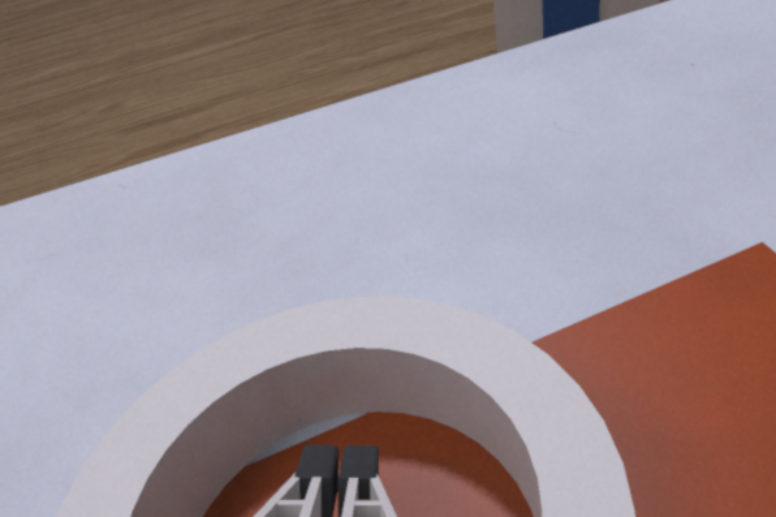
Along the camera's viewing axis, the roll of tape @ column 330, row 377 is 16.2 centimeters out.
With respect to the gripper tips, the lateral displacement of the roll of tape @ column 330, row 377 is 0.4 centimeters left.
Distance from the fingertips to the spot at column 54, row 405: 9.3 centimeters.
The left-right offset of the spot at column 48, row 319 with respect to the end effector is 9.3 centimeters left.
